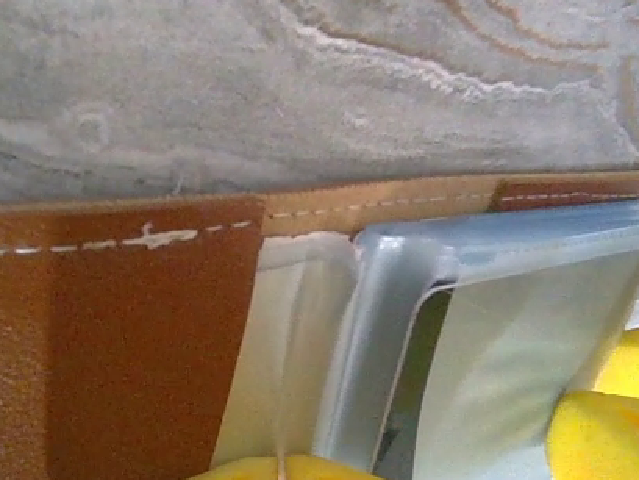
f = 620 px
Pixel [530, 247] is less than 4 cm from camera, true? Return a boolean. false
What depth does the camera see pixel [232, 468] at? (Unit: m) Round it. 0.08 m
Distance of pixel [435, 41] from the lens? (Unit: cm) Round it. 8 cm
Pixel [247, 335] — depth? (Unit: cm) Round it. 7 cm
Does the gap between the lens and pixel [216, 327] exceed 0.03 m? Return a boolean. true
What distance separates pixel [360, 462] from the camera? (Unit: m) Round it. 0.09 m
